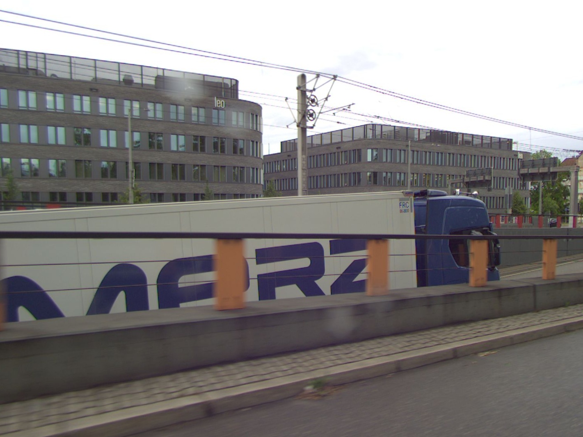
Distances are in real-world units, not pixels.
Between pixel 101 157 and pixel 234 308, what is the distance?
51128 mm

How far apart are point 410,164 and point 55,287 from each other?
6792 cm

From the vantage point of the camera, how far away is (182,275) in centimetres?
534

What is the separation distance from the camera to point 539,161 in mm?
46042

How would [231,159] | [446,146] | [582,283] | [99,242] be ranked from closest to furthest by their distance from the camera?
[99,242] → [582,283] → [231,159] → [446,146]

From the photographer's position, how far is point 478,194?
61.2 m

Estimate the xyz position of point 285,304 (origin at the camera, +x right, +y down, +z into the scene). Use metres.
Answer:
(-0.09, 1.25, 6.10)

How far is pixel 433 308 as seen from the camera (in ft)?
17.7

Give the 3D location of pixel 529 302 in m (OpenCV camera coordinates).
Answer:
(3.94, 1.34, 6.49)

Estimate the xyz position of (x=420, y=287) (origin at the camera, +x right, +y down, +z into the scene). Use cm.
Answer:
(252, 130, 775)

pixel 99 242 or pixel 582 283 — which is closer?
pixel 99 242

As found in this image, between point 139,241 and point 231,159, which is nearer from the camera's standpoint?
point 139,241

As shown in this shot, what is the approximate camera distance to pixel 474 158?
7381 centimetres

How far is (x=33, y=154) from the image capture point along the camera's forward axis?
47.1 m

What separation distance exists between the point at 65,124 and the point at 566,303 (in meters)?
52.7

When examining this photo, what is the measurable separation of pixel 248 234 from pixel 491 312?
3.87m

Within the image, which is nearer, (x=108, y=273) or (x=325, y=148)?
(x=108, y=273)

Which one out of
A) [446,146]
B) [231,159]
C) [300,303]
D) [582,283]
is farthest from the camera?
[446,146]

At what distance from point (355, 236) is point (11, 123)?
51.9 metres

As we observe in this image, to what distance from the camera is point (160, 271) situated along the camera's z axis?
5.22 meters

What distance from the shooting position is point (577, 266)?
20158 mm

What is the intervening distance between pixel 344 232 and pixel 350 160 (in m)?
62.1

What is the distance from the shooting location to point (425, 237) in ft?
26.2
